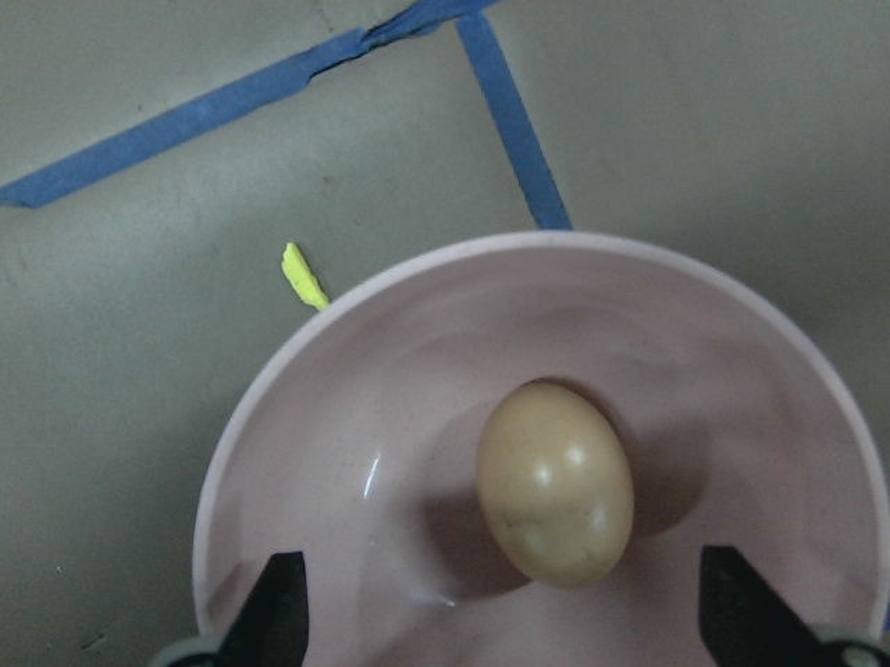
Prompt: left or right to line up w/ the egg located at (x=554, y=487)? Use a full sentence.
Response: To line up with the egg located at (x=554, y=487), the gripper must shift right.

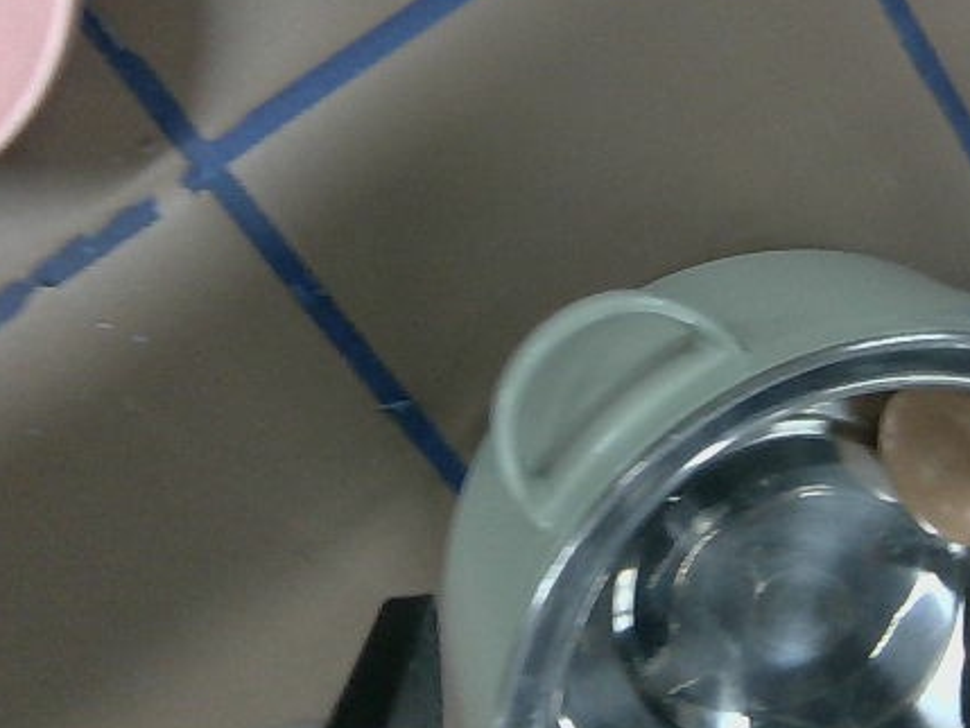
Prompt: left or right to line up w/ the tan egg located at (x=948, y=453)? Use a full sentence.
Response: To line up with the tan egg located at (x=948, y=453), the gripper must shift right.

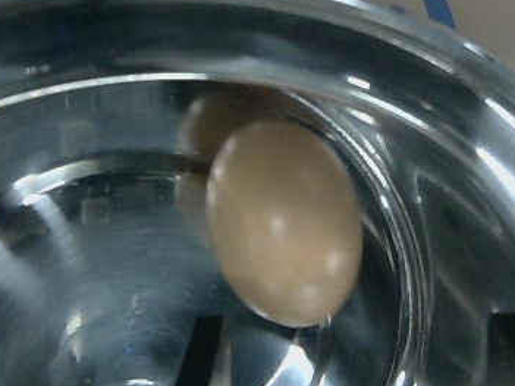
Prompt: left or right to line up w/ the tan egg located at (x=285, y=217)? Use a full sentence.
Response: To line up with the tan egg located at (x=285, y=217), the gripper must shift left.

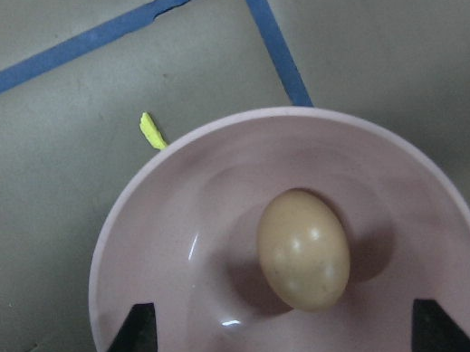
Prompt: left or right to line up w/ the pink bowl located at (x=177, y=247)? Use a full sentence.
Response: To line up with the pink bowl located at (x=177, y=247), the gripper must shift left.

